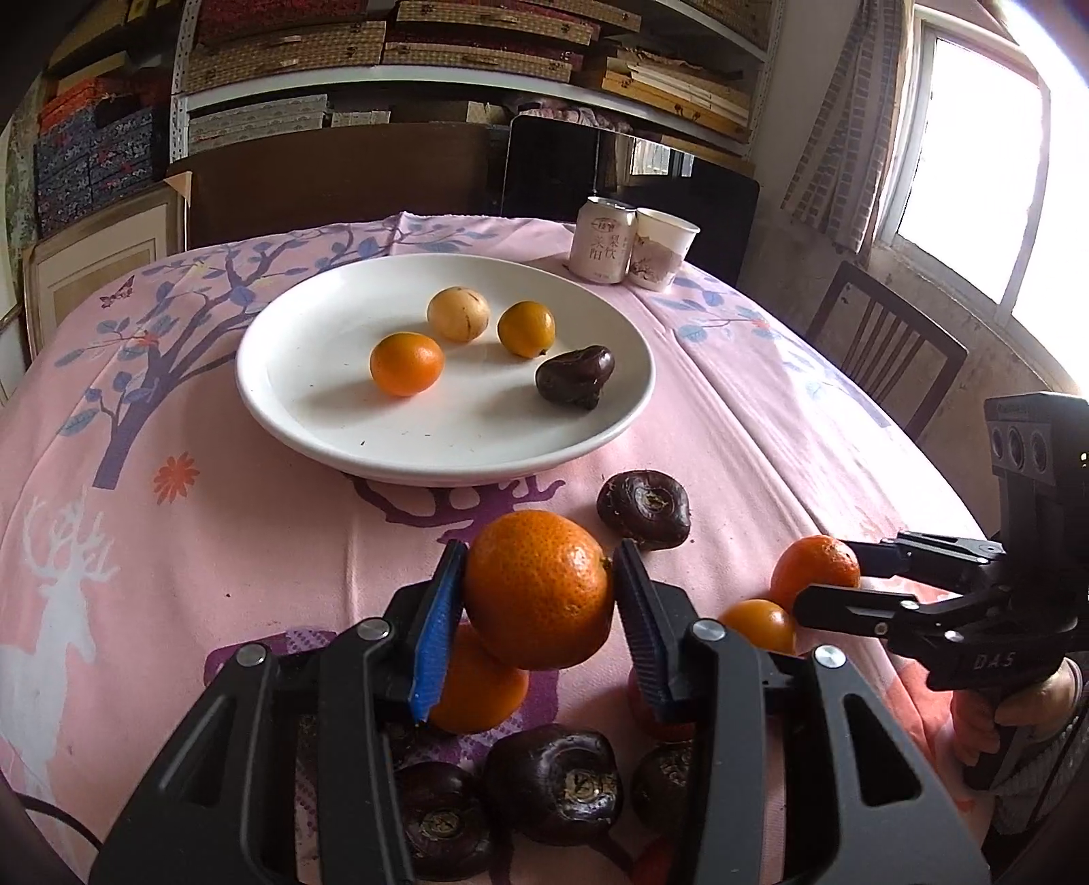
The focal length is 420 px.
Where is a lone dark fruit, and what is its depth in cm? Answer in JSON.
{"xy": [644, 508], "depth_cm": 18.0}
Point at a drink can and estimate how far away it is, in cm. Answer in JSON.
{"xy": [603, 238], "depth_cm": 39.0}
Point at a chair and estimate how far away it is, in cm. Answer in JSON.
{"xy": [885, 347], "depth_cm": 63.5}
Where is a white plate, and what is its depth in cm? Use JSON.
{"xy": [443, 448], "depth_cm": 19.9}
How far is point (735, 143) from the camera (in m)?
1.133
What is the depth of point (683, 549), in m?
0.191
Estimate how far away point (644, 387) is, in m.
0.220
